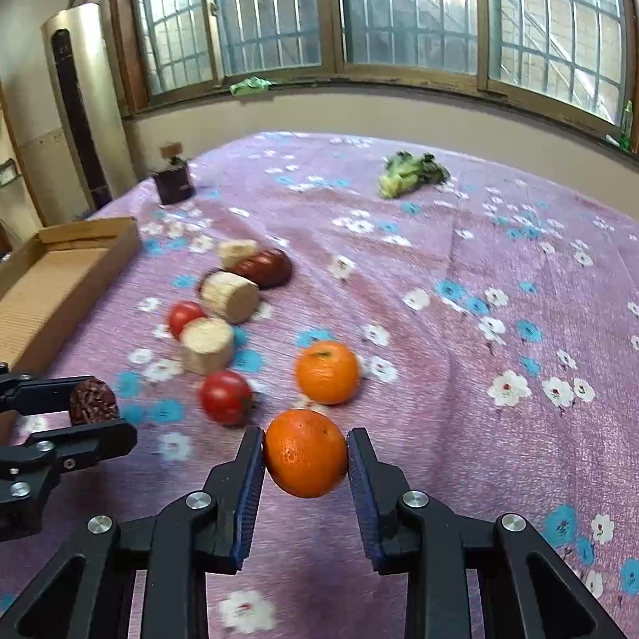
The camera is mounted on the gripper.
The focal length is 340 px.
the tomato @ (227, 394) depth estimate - 17.0 cm
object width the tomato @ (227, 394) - 3.0 cm
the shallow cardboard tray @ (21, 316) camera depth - 27.3 cm
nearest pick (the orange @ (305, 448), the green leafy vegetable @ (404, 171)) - The orange
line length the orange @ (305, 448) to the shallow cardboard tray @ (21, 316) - 36.1 cm
